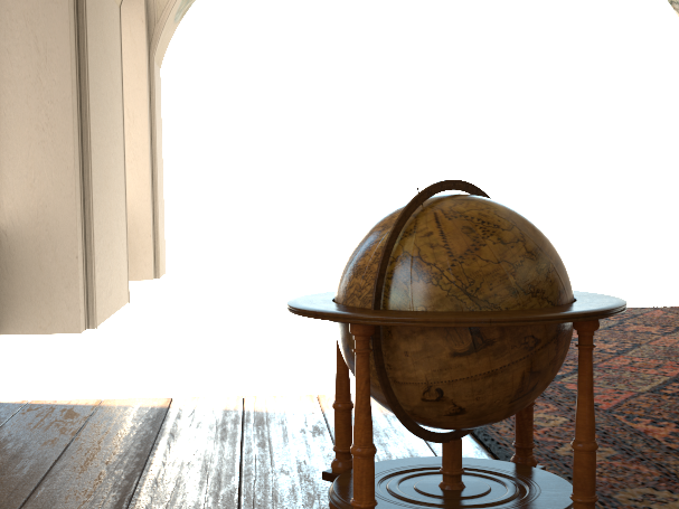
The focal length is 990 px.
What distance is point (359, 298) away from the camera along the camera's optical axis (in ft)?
11.9

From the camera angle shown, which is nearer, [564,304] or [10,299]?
[564,304]

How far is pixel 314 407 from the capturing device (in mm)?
6629

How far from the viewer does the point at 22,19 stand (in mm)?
10455

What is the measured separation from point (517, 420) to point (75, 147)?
7529mm

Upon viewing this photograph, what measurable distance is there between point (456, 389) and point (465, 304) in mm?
312

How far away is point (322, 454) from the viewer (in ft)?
17.6

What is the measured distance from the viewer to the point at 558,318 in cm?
331

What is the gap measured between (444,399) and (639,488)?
5.26 feet

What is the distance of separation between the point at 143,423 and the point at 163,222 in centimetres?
1434

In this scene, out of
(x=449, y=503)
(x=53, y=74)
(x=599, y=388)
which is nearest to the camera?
(x=449, y=503)

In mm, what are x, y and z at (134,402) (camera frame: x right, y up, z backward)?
(-1434, -1035, -6837)

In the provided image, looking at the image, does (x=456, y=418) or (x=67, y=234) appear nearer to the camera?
(x=456, y=418)

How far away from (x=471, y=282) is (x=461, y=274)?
0.04 metres

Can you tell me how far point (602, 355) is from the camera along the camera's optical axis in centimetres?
866

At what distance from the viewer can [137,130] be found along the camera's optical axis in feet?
60.2

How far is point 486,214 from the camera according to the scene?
363cm

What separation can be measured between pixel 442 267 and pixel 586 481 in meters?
0.91

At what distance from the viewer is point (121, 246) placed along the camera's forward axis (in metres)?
13.5

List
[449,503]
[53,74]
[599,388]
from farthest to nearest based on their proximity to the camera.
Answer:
[53,74] > [599,388] > [449,503]

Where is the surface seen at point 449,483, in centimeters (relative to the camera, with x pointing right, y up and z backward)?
(43, -90, -388)

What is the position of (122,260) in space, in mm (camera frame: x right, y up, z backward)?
(-3011, -77, -13600)

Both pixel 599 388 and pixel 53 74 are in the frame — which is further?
pixel 53 74
